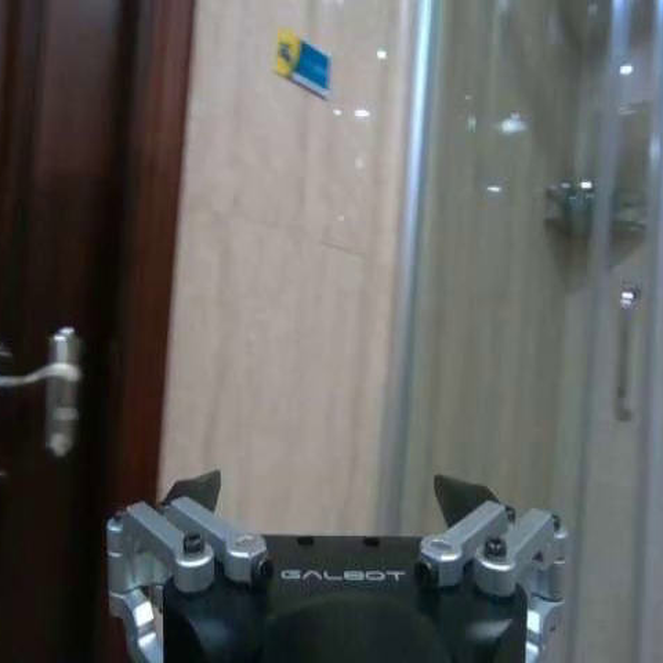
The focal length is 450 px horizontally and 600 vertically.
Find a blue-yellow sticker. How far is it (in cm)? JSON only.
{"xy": [301, 62], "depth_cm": 80.5}
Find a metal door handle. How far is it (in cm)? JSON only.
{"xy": [61, 372], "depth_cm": 66.7}
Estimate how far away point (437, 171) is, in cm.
93.0
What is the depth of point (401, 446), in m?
0.908
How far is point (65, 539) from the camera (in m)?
0.697
